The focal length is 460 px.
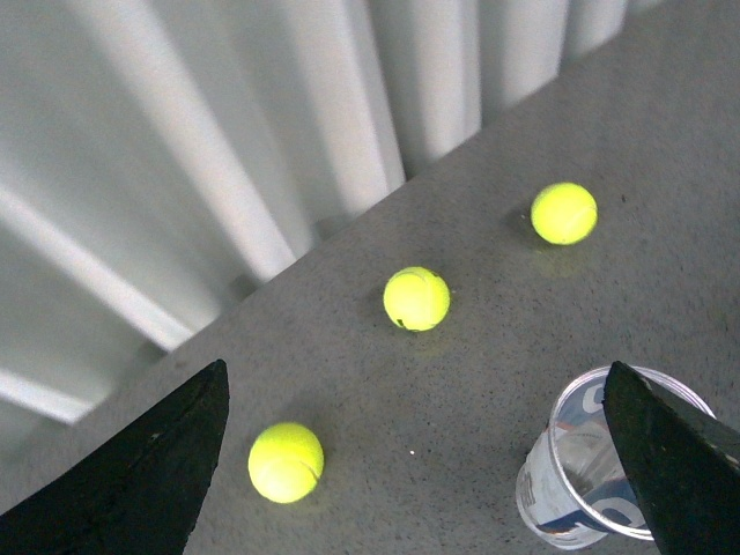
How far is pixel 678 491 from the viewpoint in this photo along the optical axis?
0.259ft

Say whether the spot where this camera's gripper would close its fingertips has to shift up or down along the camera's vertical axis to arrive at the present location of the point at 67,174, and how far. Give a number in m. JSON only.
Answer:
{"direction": "up", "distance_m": 0.116}

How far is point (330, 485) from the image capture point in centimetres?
43.2

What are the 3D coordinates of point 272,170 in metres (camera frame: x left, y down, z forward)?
(0.111, -0.129, 0.525)

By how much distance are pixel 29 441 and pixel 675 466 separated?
0.649 m

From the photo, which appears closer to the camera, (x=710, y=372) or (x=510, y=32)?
(x=710, y=372)

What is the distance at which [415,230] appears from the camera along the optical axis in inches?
23.40

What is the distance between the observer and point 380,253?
23.05 inches

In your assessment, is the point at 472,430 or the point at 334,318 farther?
the point at 334,318

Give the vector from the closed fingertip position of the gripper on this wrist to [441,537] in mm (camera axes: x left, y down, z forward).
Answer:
(-51, 192, 284)

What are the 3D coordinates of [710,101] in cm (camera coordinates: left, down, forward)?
(-45.5, -24.4, 61.0)

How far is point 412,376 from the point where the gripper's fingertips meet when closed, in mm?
385

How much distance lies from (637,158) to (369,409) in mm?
456

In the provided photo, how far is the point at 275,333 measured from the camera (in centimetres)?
55.2

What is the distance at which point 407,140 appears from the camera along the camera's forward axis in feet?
2.079

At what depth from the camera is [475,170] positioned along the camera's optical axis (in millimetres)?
635

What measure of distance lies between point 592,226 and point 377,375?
0.302 meters

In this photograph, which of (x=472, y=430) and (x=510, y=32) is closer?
(x=472, y=430)

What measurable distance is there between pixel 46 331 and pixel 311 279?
0.945 ft

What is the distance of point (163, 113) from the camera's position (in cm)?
39.9

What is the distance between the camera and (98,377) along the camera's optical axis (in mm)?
539

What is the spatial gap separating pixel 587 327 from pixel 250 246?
38.0 cm

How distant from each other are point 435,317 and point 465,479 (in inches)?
5.98

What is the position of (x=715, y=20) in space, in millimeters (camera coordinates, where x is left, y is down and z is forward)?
(-530, -405, 704)

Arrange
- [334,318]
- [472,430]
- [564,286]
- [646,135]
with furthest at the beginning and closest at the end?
[646,135], [334,318], [564,286], [472,430]

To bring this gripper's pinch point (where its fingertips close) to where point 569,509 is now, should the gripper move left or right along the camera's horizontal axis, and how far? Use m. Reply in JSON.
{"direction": "right", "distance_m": 0.089}

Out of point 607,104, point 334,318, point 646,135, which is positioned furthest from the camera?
point 607,104
